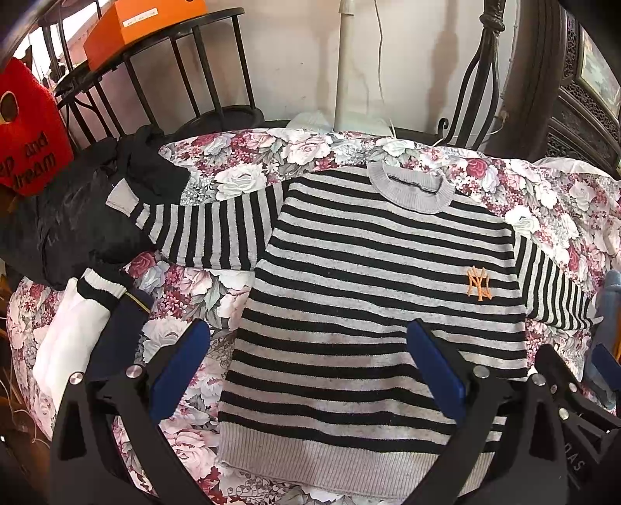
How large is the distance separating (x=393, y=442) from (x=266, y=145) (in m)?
0.541

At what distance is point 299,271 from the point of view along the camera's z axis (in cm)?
33.5

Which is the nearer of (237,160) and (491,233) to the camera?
(491,233)

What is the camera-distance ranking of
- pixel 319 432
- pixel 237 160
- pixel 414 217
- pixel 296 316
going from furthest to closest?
1. pixel 237 160
2. pixel 414 217
3. pixel 296 316
4. pixel 319 432

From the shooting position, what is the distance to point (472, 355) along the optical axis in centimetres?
23.7

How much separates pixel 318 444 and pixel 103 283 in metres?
0.384

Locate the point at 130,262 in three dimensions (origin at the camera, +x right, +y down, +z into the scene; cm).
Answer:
(-33.4, 1.7, 36.0)

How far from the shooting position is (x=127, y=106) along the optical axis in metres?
0.703

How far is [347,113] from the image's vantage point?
786 mm

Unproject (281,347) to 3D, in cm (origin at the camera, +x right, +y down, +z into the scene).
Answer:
(-3.2, 11.8, 28.4)

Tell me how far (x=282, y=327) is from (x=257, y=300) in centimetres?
5.1

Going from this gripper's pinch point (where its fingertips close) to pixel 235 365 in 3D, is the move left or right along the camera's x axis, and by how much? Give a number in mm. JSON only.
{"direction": "left", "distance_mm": 90}

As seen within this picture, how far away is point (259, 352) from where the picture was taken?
0.280 meters

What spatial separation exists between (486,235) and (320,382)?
366 millimetres

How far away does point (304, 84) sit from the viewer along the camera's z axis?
0.734 m

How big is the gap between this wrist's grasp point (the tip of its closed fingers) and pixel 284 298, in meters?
0.191

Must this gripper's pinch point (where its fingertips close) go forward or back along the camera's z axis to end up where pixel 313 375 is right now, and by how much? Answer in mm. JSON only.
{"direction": "forward", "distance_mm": 129}

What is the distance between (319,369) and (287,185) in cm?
29.1

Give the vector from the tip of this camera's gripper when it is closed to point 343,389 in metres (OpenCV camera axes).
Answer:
(0.043, 0.124, 0.113)

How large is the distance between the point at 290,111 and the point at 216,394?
3.143ft

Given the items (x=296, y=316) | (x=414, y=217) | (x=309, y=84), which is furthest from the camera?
(x=309, y=84)

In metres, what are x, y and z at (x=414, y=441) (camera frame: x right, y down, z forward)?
(0.119, 0.208, 0.181)

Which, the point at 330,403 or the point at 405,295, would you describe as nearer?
the point at 330,403

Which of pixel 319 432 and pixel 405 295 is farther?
pixel 405 295

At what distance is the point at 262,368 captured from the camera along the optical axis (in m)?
0.267

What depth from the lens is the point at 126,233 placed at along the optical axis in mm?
306

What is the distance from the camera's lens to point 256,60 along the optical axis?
2.115 feet
